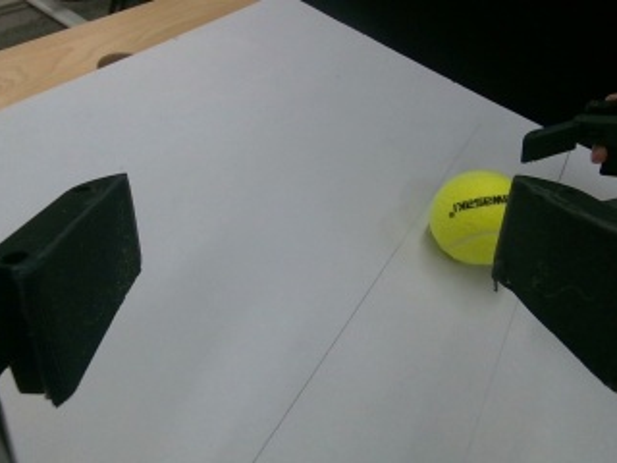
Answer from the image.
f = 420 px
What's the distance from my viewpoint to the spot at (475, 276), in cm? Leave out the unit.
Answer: 31.6
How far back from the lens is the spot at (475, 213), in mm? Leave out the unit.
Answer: 277
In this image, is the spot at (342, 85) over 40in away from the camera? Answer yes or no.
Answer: no
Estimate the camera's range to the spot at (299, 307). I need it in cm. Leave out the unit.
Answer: 26.2
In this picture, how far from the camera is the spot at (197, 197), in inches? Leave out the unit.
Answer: 11.7
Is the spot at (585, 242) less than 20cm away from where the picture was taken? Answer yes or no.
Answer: yes
